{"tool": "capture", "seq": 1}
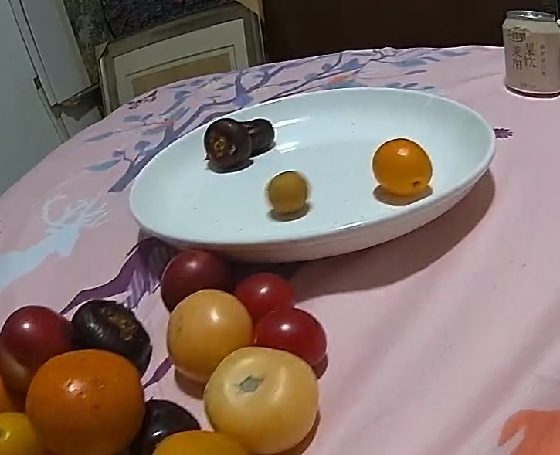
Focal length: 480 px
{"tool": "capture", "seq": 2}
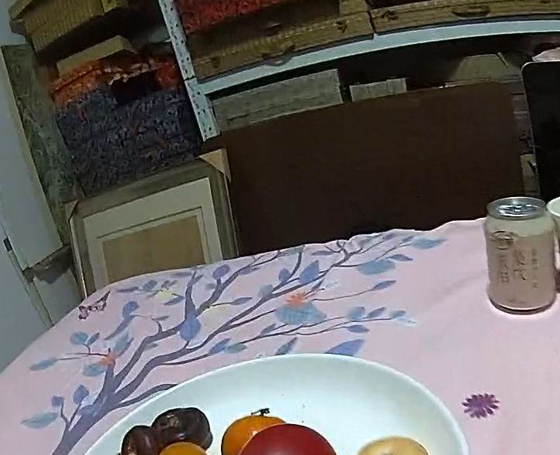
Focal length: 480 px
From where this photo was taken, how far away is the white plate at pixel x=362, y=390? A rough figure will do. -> about 30 centimeters
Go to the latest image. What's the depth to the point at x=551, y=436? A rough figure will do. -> about 24 centimeters
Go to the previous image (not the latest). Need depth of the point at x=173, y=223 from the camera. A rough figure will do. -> about 32 centimeters
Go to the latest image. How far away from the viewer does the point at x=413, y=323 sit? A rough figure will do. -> about 41 centimeters
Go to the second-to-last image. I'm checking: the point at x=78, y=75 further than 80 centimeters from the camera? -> yep
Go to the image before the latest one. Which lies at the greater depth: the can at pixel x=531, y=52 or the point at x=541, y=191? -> the can at pixel x=531, y=52
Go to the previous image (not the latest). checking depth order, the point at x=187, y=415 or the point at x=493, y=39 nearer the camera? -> the point at x=187, y=415
